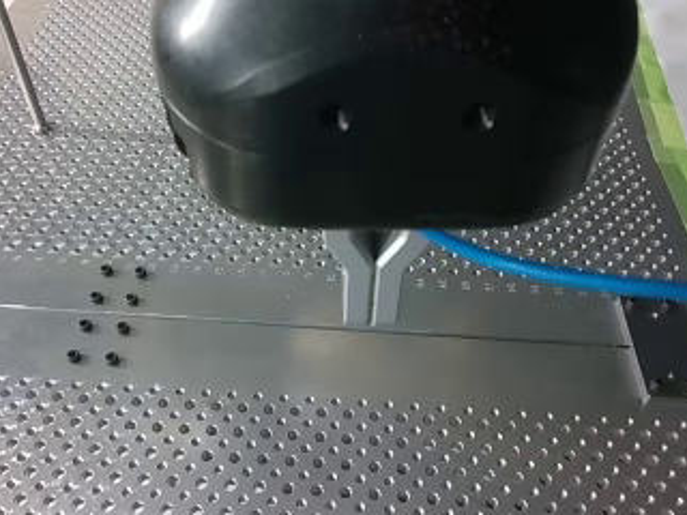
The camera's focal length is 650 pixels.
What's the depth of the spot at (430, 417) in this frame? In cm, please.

49.1 cm

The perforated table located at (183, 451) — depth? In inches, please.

18.2 in

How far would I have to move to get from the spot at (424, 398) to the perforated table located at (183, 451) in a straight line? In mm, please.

184 mm

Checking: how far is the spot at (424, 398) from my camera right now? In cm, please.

50.0 cm

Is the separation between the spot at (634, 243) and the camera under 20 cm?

No

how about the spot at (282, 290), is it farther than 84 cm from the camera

No

